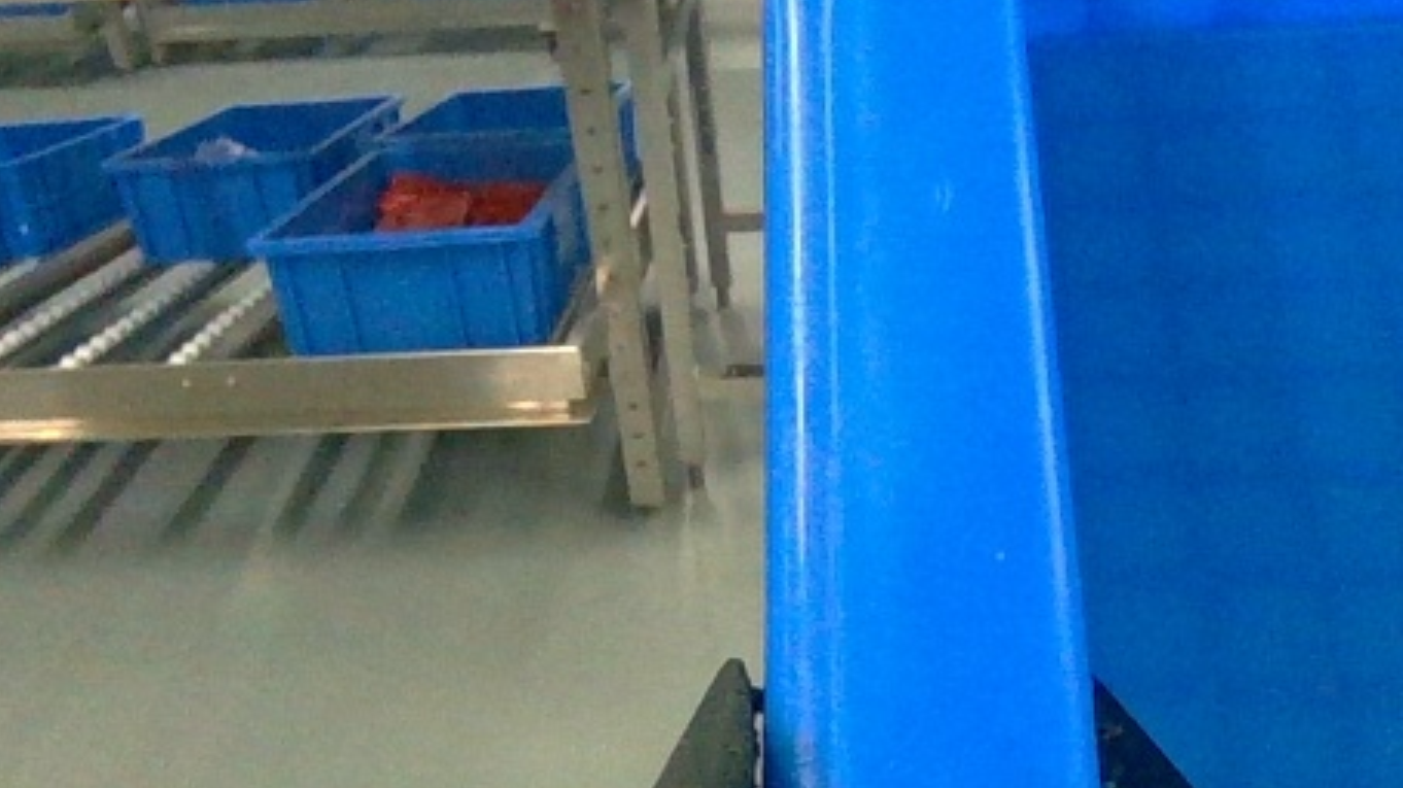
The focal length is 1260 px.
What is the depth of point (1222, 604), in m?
0.238
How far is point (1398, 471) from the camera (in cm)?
24.6
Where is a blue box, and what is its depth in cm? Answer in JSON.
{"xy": [356, 288], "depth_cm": 156.8}
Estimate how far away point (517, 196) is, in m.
1.884
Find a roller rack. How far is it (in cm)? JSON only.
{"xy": [91, 344], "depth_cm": 171.6}
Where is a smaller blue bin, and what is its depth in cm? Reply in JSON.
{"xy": [193, 205], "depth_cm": 203.8}
